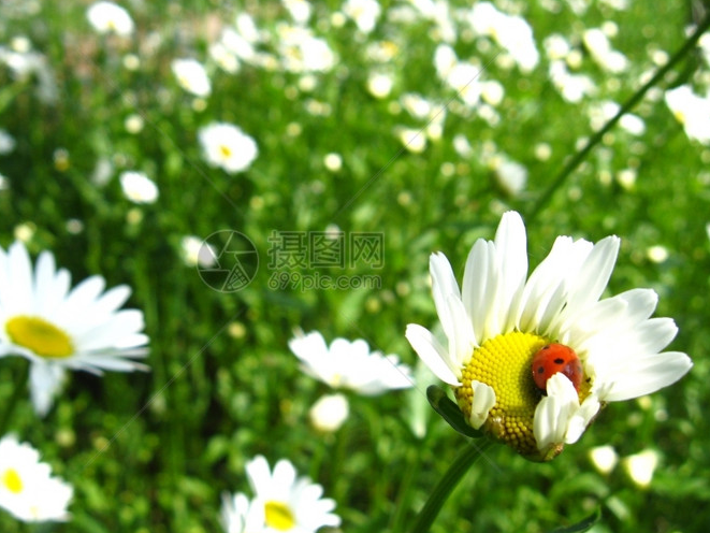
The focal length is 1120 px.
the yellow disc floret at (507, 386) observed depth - 13.8 cm
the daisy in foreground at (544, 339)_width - 3.5 cm
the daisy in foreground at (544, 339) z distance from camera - 14.5 cm
